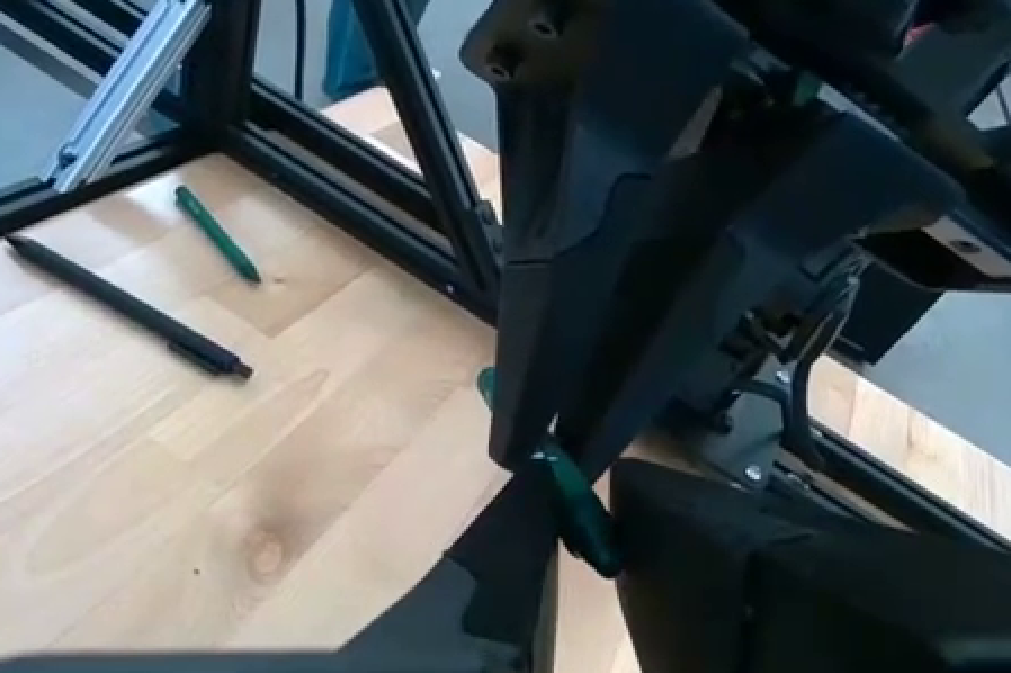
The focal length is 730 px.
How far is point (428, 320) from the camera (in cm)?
44.9
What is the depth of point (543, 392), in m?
0.12
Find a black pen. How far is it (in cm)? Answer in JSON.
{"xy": [192, 345], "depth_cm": 36.6}
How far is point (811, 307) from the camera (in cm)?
35.7
